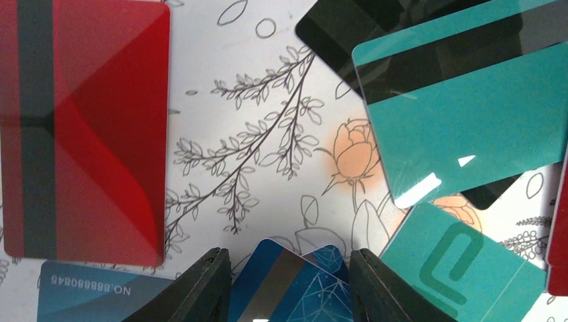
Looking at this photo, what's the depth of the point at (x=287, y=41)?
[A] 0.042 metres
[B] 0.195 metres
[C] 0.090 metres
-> C
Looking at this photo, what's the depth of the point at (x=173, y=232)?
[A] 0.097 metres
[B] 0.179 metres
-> A
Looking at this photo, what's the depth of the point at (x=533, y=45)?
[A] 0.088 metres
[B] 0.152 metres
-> A
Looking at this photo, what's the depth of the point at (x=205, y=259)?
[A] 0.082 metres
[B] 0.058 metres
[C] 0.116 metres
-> A
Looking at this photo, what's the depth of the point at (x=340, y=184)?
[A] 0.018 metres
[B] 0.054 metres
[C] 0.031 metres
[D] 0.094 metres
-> D
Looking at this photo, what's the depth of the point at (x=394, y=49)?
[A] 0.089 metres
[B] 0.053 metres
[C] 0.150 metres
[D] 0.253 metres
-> A
